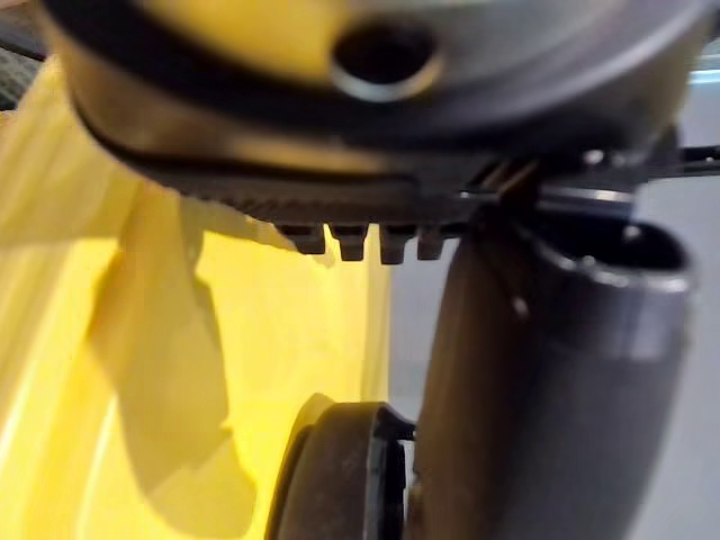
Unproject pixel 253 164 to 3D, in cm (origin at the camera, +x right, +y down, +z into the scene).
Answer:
(-1.8, -1.9, 5.1)

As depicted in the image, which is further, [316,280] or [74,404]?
[316,280]

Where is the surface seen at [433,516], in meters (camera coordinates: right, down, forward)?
(0.012, 0.048, 0.071)

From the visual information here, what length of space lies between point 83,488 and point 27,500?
0.011 metres

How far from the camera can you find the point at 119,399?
0.080 metres

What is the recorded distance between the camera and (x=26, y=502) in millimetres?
60

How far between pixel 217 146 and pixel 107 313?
0.054 m

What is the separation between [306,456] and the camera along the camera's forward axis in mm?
159

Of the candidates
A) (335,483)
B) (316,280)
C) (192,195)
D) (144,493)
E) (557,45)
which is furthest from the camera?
(316,280)

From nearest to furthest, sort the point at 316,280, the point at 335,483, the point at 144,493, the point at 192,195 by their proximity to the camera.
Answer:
1. the point at 192,195
2. the point at 144,493
3. the point at 335,483
4. the point at 316,280

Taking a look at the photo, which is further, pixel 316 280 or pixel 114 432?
pixel 316 280

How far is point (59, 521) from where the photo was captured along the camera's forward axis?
0.216 ft

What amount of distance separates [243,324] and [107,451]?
59 mm

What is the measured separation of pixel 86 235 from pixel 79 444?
4.5 cm

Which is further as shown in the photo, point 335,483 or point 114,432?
point 335,483

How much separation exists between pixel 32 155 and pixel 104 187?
14 millimetres

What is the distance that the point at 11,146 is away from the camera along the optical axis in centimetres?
6.2

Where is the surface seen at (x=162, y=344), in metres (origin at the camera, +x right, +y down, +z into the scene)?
(-0.058, 0.015, 0.093)

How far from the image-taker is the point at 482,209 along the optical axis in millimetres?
63

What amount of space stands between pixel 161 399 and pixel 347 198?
0.077m

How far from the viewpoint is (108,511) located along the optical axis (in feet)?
0.251

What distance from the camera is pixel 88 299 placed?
0.240 feet

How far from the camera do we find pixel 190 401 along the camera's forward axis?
0.335ft
